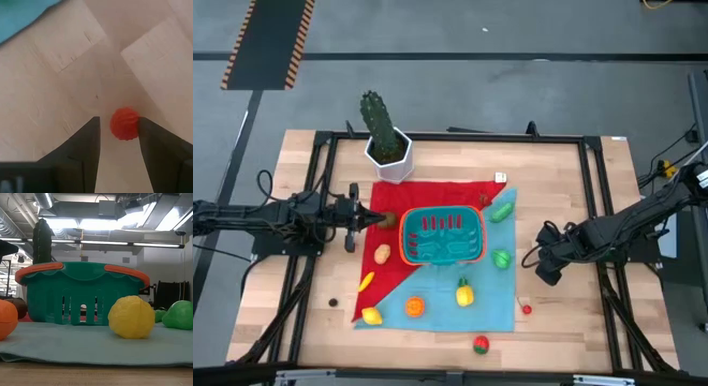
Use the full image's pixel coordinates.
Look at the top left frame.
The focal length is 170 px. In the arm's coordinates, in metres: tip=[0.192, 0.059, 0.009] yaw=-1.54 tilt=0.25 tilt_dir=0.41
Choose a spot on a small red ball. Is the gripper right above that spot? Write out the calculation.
Small red ball: pixel (124, 123)
Spot straight below the gripper: (123, 123)
Gap right in the image ≈ 0.001 m
Gap up in the image ≈ 0.000 m
Image right, in the arm's axes = (cos(yaw), sin(yaw)) = (cos(-1.54), sin(-1.54)) = (0.031, -1.000)
Image up, in the arm's axes = (-sin(yaw), cos(yaw)) = (1.000, 0.031)
Move = gap right * image right + gap up * image up = 0.001 * (0.031, -1.000) + 0.000 * (1.000, 0.031) = (0.000, -0.001) m
Goal = tip + move = (0.192, 0.059) + (0.000, -0.001) = (0.192, 0.058) m
Length of the move = sqrt(0.000^2 + (-0.001)^2) = 0.001 m
Lined up (within 0.02 m)? 0.001 < 0.02, so yes
